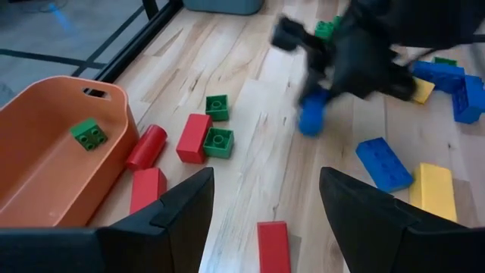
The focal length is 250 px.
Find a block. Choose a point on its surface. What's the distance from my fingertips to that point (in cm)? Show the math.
Where the fingertips would meet: pixel (267, 181), depth ~ 11.0 cm
Block: pixel (311, 114), depth ~ 31.9 cm
Forward = object depth - fingertip depth = 31.9 - 11.0 = 20.9 cm
Right of the fingertips ~ 7.6 cm
Down from the fingertips ~ -5.0 cm
Distance = sqrt(forward**2 + right**2 + down**2) = sqrt(20.9**2 + 7.6**2 + (-5.0)**2) = 22.8 cm
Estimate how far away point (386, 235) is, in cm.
6.2
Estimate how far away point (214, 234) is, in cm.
26.5
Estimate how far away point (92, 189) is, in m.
0.26
